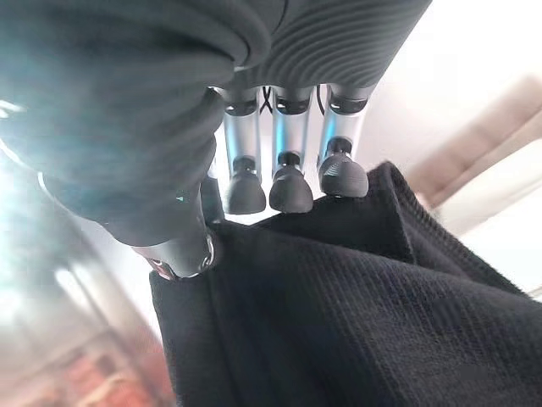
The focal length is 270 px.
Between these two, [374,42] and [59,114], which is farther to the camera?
[374,42]

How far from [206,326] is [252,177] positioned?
79mm

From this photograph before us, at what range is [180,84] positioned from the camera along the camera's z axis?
5.6cm

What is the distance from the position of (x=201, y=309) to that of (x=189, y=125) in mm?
66

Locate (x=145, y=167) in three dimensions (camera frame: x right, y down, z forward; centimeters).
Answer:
(-2.6, -1.1, 6.2)

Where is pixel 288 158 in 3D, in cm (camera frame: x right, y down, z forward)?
(1.6, -3.1, 14.3)

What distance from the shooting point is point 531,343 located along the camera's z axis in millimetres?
78

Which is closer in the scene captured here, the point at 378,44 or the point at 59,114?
the point at 59,114

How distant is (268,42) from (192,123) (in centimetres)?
3.0

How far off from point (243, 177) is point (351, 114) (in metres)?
0.061

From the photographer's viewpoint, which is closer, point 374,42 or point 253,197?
point 374,42

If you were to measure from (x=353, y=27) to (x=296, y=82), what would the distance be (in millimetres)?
29

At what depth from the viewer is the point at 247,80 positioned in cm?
10.0

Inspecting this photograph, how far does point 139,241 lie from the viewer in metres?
0.081

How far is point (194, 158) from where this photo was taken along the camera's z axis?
69 millimetres

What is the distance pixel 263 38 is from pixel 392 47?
1.88 inches

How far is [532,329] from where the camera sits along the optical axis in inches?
3.12

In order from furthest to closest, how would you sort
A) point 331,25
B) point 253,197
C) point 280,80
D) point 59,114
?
point 253,197 → point 280,80 → point 331,25 → point 59,114

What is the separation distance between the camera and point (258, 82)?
10.1 centimetres

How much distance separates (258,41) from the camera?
0.067 metres

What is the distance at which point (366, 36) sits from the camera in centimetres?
7.6

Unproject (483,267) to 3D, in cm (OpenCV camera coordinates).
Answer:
(8.1, 1.8, 9.5)

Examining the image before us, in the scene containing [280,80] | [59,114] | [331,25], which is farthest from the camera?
[280,80]
